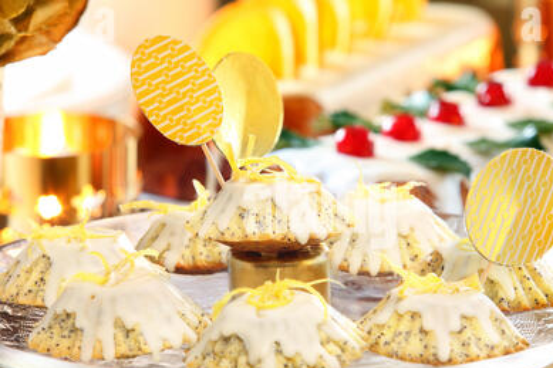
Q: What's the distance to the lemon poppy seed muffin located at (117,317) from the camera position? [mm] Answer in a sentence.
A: The distance between the lens and the lemon poppy seed muffin located at (117,317) is 676 millimetres.
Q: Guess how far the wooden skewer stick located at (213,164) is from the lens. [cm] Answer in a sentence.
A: The wooden skewer stick located at (213,164) lies at roughly 70.6 centimetres from the camera.
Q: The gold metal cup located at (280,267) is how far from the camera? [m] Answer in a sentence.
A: The range from the camera to the gold metal cup located at (280,267) is 0.702 metres.
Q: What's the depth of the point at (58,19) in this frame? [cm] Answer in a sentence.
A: From where the picture was taken, the point at (58,19) is about 68.4 centimetres away.
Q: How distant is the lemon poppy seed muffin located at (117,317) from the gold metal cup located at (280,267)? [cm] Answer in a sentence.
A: From the gold metal cup located at (280,267) to the lemon poppy seed muffin located at (117,317) it is 7.2 centimetres.
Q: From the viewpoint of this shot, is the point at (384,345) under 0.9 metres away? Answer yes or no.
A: yes
